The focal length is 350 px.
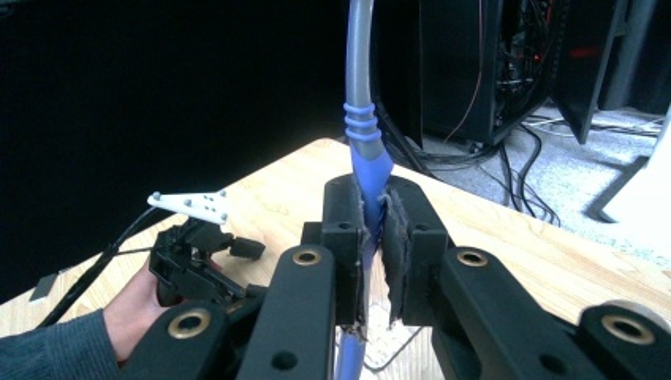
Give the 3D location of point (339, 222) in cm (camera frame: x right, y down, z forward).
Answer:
(0.1, 0.8, 8.0)

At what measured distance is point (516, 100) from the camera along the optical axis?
5.442 ft

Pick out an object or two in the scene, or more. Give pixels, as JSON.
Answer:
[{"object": "box", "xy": [386, 339]}, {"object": "toothbrush", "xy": [364, 149]}]

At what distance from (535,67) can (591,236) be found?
0.908 metres

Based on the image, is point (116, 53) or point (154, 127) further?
point (154, 127)

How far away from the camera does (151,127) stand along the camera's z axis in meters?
0.995

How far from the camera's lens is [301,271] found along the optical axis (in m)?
0.066

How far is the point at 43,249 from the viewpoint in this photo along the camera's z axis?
92.5 centimetres

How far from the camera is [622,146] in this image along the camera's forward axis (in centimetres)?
150.2

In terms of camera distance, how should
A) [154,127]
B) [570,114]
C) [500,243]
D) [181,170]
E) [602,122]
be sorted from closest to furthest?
[500,243] → [154,127] → [181,170] → [570,114] → [602,122]

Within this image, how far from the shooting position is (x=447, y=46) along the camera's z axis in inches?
55.99

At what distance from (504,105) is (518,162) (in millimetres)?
288

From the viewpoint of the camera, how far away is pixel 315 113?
1360 millimetres

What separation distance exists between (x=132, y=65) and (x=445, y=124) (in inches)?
51.41

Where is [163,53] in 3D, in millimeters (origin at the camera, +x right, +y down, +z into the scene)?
(-476, -380, 950)

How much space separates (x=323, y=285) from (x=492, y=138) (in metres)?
1.667

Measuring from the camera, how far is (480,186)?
145.8 cm

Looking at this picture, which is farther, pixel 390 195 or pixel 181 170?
pixel 181 170
